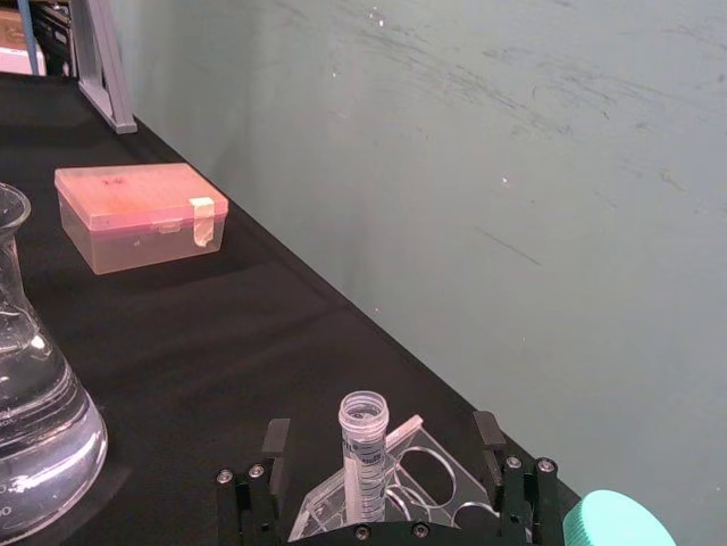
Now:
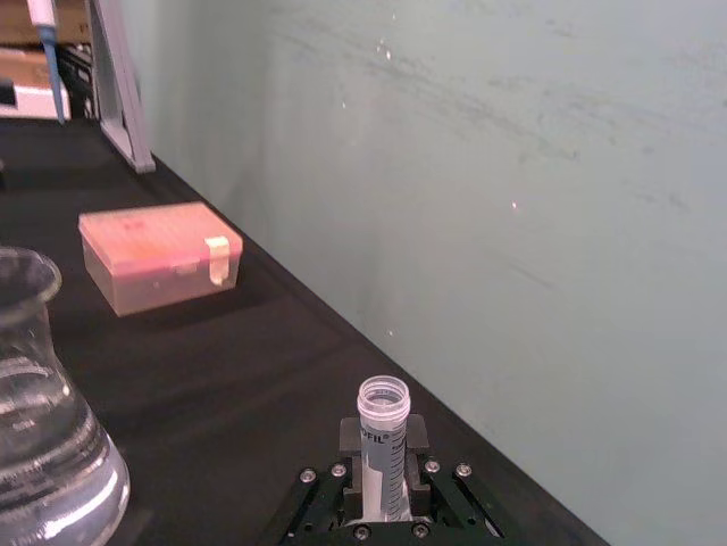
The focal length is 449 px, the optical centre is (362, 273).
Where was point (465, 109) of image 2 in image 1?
[458, 81]
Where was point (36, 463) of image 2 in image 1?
[8, 415]
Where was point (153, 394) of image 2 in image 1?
[133, 354]
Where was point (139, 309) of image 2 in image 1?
[118, 270]
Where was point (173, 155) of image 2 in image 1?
[156, 120]
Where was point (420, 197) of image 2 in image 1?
[410, 170]
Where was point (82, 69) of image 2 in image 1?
[59, 31]
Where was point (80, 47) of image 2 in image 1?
[56, 6]
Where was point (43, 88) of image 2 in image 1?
[17, 49]
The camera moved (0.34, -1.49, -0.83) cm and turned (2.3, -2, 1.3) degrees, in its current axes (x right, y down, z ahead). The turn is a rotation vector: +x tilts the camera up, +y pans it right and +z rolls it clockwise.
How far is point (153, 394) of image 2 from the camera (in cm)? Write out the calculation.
In image 1: (133, 354)
Lens distortion: small
With the camera's turn undone = (133, 354) rotated by (-2.3, 2, -1.3) degrees = (153, 376)
Parallax in y = 376 − 394 = -18 px
Pixels from centre = 376 − 273 = 103 px
Depth = (focal length × move down − pixels from centre × move ahead) / parallax = (449 × (-1.49) − 103 × (-0.83)) / (-18) = (-669.01 − (-85.49)) / (-18) = -583.52 / (-18) = 32.4 cm
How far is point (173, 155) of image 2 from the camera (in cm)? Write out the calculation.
In image 1: (156, 120)
Lens distortion: small
With the camera's turn undone = (156, 120) rotated by (-2.3, 2, -1.3) degrees = (174, 146)
Parallax in y = 146 − 155 = -9 px, too small to triangulate
Depth by eye ≈ 136.9 cm
